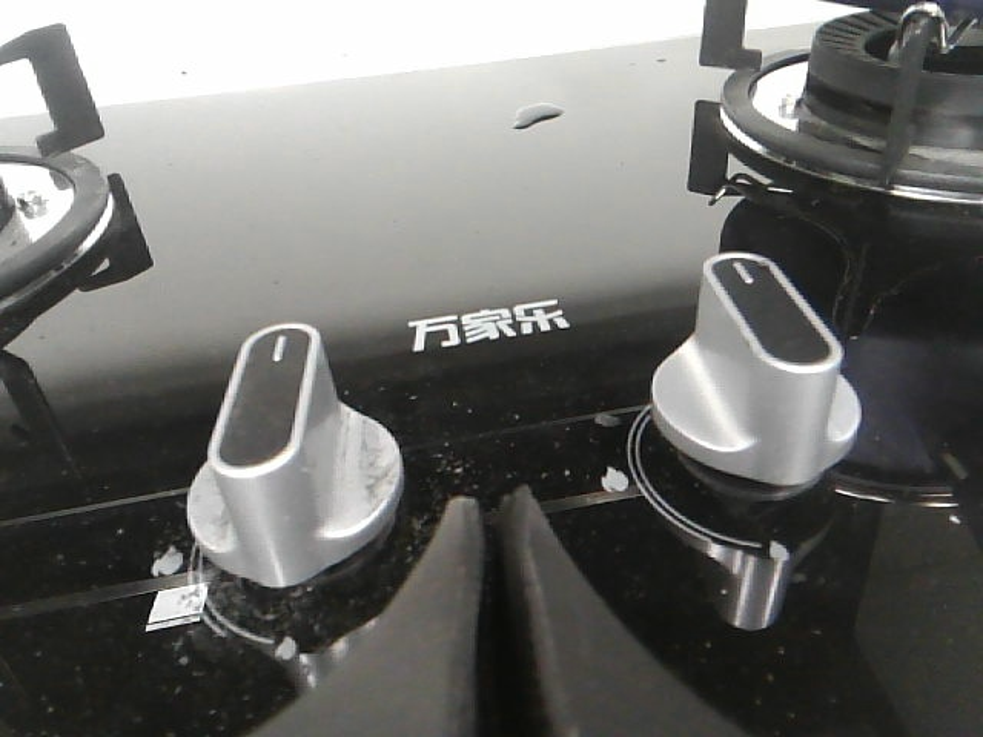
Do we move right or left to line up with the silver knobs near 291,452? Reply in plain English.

Relative to the end effector, the silver knobs near 291,452 falls on the left.

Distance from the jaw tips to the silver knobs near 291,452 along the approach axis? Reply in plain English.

Depth-wise, along the approach, the silver knobs near 291,452 lies in front of the fingers by 1.8 centimetres.

